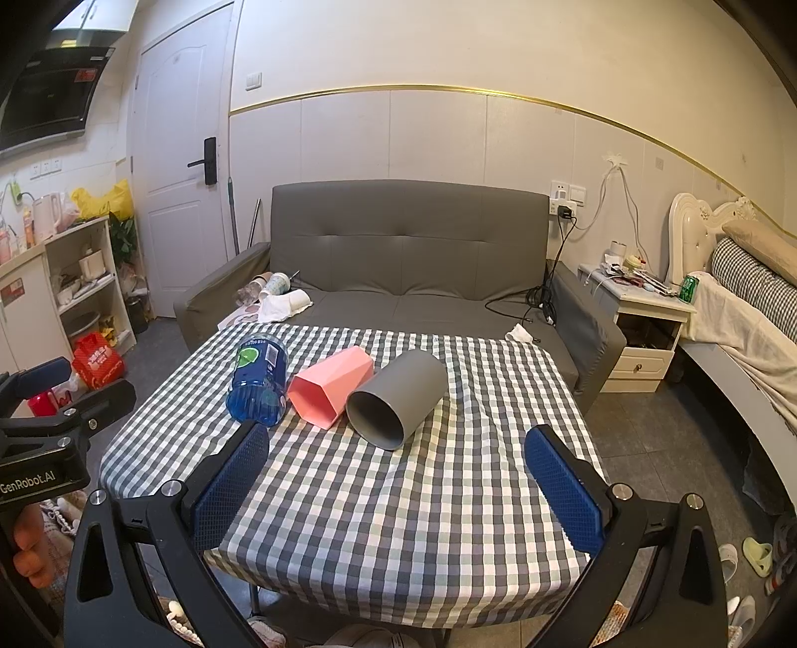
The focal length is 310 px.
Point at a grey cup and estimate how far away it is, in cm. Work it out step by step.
Pixel: (408, 377)
Edges: (360, 435), (437, 359)
Size in the image = √((437 − 360)² + (435 − 359)²) = 108 px
True size ≈ 11.5 cm
Depth = focal length × true size / size in the image = 310 × 11.5 / 108 = 33.0 cm
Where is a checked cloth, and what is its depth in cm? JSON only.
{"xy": [441, 532], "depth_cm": 21.5}
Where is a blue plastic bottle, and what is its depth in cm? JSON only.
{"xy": [255, 395], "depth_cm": 28.9}
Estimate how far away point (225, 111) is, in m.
1.027
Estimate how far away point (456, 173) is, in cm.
111.4
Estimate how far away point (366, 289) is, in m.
1.224
